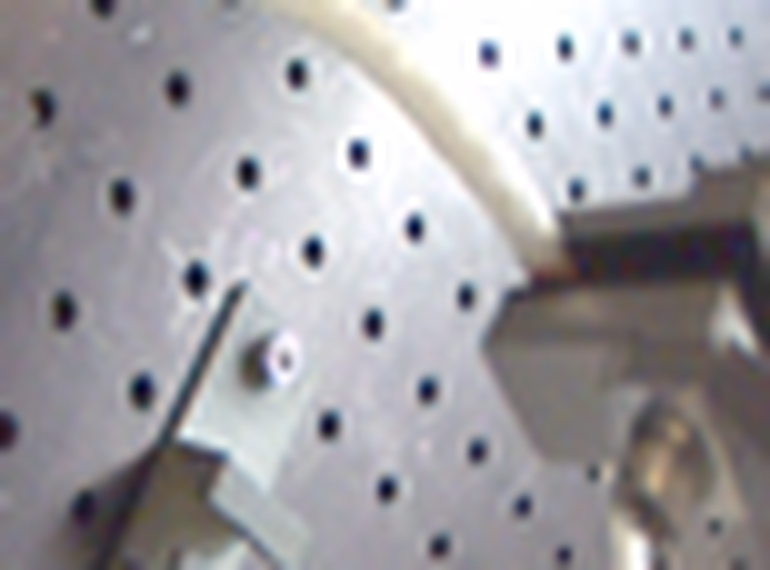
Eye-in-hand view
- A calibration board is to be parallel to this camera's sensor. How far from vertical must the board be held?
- Around 51°
